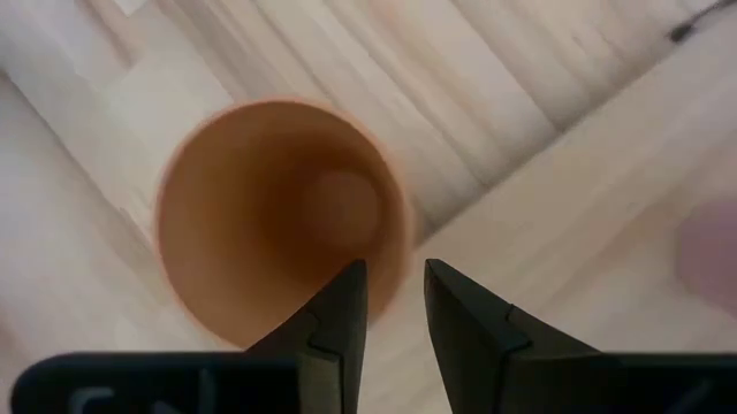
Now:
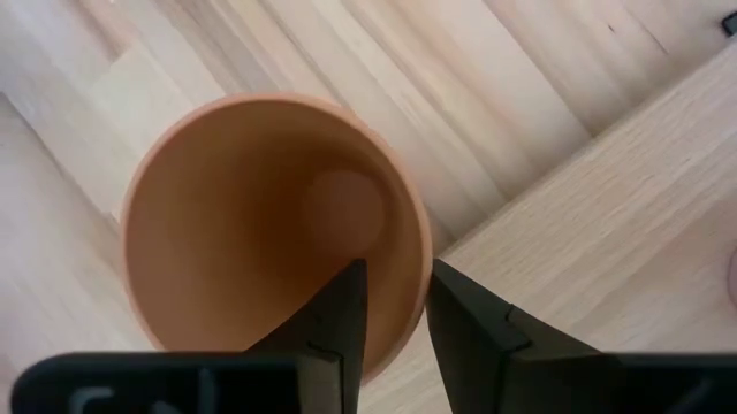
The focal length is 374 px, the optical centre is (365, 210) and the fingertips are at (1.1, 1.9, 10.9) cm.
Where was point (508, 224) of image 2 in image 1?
[483, 210]
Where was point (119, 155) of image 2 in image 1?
[135, 154]
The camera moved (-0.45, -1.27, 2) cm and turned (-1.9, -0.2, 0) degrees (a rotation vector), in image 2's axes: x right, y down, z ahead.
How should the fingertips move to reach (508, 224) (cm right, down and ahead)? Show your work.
In image 1: (483, 210)
Lens distortion: small
Without the rotation = (483, 210) rotated by (1.9, 0.2, 0) degrees = (485, 198)
Parallax in y = 198 − 224 = -26 px
Pixels from centre = 198 − 210 = -12 px
Depth = (focal length × move down − pixels from centre × move ahead) ÷ parallax = (374 × (-1.27) − (-12) × 2) ÷ (-26) = (-474.98 − (-24)) ÷ (-26) = -450.98 ÷ (-26) = 17.3 cm
Right of the camera = (x − centre x) × depth ÷ focal length = (508 − 365) × 17.3 ÷ 374 = 6.6 cm
Down from the camera = (y − centre y) × depth ÷ focal length = (224 − 210) × 17.3 ÷ 374 = 0.6 cm
From the fingertips = (right, down, depth) − fingertips = (6.6, 0.6, 17.3) − (1.1, 1.9, 10.9) = (5.5, -1.3, 6.4) cm
Between the fingers? no
